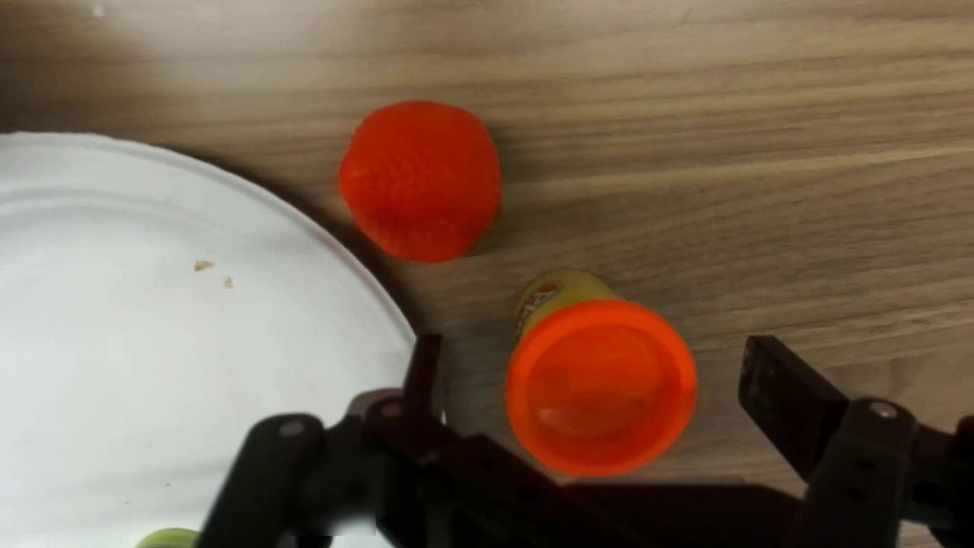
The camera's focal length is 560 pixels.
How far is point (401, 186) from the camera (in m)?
0.14
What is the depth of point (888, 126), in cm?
18.4
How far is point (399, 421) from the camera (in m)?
0.11
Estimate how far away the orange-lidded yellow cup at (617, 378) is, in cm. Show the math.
Actual span: about 5.0 cm
Edge pixels: (510, 363), (695, 390)
Span in pixels = sqrt((695 - 510)^2 + (390 - 363)^2) = 187 px
Distance = focal length * actual span / span in pixels = 560 * 5.0 / 187 = 15.0 cm
